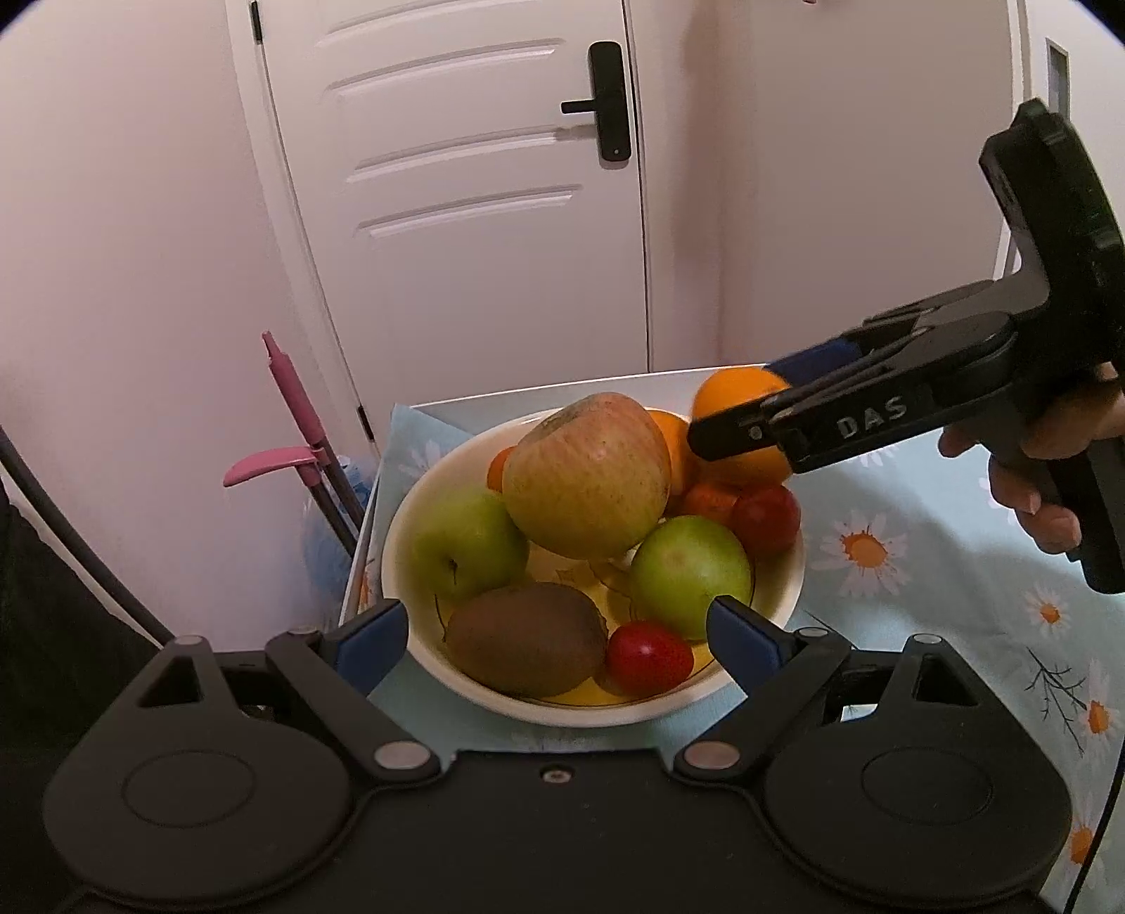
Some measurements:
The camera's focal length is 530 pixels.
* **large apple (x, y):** [586, 475]
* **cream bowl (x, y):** [776, 591]
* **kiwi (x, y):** [527, 637]
